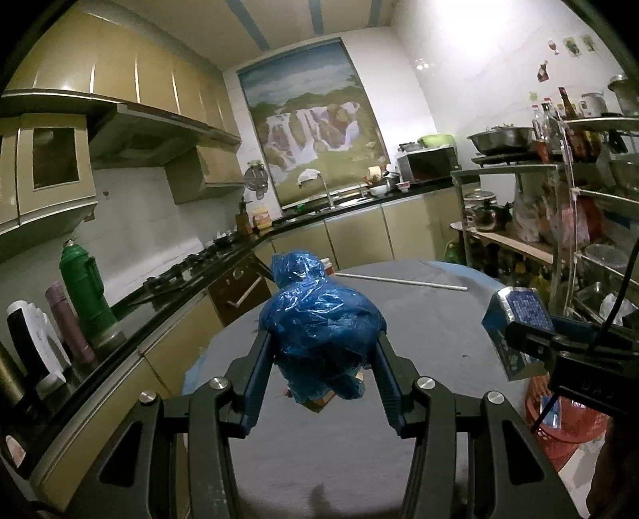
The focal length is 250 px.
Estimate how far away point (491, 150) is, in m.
0.828
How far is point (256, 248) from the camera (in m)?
1.576
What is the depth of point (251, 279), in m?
1.329
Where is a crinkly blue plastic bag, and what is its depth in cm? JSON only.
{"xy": [327, 327], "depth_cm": 10.4}
